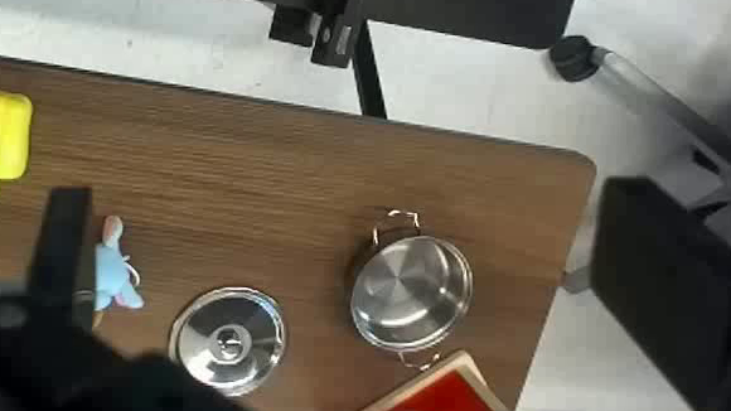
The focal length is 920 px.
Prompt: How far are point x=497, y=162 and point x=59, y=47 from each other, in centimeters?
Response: 79.6 cm

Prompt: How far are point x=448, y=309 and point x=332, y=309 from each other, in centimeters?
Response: 9.4 cm

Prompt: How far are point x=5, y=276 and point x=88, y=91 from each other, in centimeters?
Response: 15.9 cm

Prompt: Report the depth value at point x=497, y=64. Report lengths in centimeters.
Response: 153.8 cm

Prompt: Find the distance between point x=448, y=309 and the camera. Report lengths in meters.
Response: 0.788 m

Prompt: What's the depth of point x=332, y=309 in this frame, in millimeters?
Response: 773 mm

